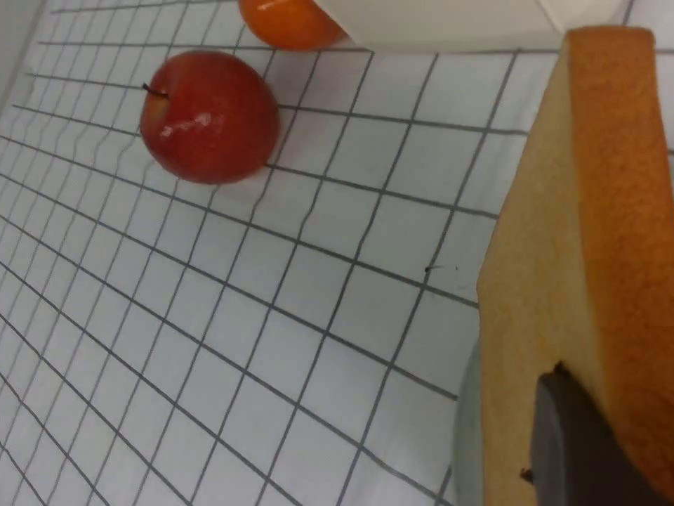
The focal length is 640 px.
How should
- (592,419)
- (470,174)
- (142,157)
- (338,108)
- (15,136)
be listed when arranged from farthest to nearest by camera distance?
(15,136) > (142,157) > (338,108) > (470,174) > (592,419)

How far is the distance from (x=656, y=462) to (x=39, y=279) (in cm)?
61.3

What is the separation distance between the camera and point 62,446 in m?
0.494

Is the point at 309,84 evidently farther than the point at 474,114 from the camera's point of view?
Yes

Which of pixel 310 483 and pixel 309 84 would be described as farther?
pixel 309 84

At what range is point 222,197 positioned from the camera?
0.447 metres

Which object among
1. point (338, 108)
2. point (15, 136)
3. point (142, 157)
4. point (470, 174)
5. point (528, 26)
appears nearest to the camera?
point (528, 26)

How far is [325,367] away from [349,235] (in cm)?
7.4

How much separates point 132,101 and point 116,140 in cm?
3.8

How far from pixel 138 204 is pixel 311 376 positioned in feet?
0.857

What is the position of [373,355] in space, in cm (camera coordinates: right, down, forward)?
(1.8, 5.1, 31.4)

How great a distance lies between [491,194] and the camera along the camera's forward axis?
29.6 centimetres

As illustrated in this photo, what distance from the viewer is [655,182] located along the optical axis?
112 millimetres

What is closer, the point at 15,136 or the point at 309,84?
the point at 309,84

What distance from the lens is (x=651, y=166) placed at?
0.371 feet

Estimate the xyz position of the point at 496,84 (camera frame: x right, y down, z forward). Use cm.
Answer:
(7.8, -8.3, 31.4)

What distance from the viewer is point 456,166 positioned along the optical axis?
0.315m

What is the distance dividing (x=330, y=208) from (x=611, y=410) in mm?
281

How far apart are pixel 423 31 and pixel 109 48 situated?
46.4cm

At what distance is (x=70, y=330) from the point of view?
1.772 ft

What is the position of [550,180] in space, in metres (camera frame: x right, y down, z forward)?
(0.045, -0.015, 0.134)

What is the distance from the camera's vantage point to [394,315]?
31.3 centimetres

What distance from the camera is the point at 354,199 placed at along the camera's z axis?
1.176 feet
